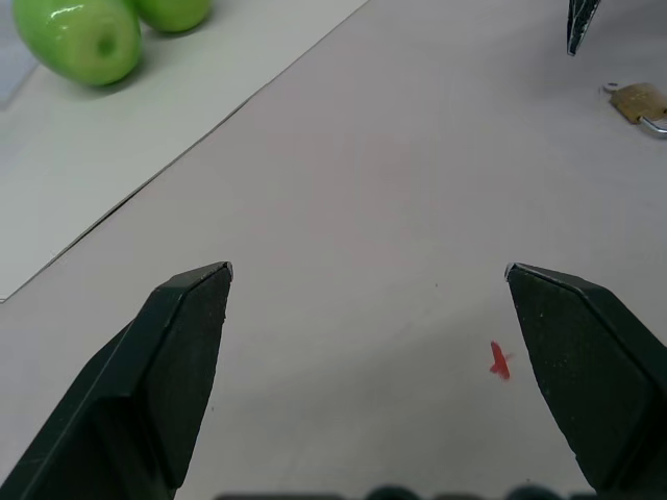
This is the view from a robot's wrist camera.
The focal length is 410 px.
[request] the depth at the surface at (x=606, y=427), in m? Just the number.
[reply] 0.068
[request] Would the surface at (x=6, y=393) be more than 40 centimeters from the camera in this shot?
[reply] no
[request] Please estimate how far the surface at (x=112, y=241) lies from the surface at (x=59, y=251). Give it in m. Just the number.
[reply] 0.028
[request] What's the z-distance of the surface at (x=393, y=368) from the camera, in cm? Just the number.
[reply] 15.3
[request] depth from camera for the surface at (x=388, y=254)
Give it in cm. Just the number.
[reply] 18.7
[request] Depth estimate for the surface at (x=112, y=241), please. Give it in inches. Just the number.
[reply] 8.5
